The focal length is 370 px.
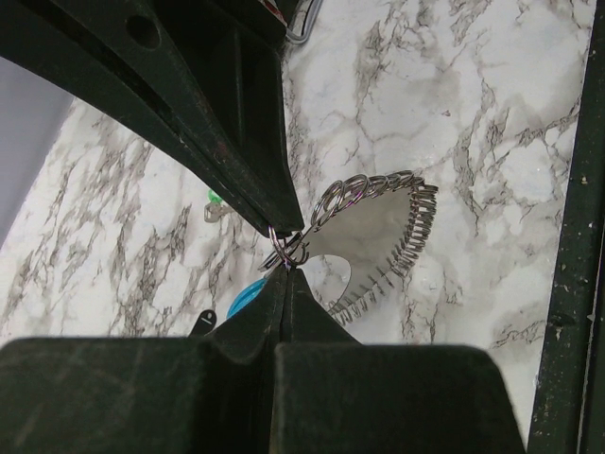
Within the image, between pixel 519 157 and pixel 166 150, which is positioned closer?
pixel 166 150

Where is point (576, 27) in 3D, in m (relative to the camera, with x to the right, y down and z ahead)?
(0.250, -0.187, 0.338)

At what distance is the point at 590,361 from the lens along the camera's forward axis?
0.867ft

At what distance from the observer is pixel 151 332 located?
41.3 centimetres

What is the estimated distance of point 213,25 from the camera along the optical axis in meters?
0.133

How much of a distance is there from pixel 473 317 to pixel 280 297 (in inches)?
9.46

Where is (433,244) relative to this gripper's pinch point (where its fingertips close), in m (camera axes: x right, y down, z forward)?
(0.120, -0.007, 0.178)

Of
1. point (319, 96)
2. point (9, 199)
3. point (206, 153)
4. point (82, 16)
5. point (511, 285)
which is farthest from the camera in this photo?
point (9, 199)

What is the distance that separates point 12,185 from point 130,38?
622 mm

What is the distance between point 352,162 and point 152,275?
0.867 feet

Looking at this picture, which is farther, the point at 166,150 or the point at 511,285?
the point at 511,285

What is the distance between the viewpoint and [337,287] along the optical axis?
13.66 inches

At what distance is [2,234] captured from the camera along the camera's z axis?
1.865 feet

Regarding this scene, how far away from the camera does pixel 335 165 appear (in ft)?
1.272

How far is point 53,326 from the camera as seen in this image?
47.1 cm

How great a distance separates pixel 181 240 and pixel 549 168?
14.93 inches

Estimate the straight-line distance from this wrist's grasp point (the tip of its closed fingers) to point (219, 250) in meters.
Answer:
0.275

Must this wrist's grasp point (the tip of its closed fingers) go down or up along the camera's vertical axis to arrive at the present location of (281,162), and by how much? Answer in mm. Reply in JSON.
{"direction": "up", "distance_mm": 46}

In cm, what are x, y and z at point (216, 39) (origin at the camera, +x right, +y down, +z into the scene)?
(-3.3, -7.3, 13.9)

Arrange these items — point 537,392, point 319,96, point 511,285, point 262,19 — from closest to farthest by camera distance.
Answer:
point 262,19 → point 537,392 → point 511,285 → point 319,96

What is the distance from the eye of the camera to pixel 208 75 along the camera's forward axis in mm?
134

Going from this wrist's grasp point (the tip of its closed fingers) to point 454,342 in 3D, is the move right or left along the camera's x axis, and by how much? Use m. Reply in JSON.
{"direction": "right", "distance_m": 0.127}

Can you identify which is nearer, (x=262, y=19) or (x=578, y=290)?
(x=262, y=19)

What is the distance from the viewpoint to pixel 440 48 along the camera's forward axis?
38.4cm

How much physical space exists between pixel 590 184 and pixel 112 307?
0.503m

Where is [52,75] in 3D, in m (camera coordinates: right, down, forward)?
(-0.078, -0.048, 0.113)

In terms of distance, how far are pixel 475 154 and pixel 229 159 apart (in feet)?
0.928
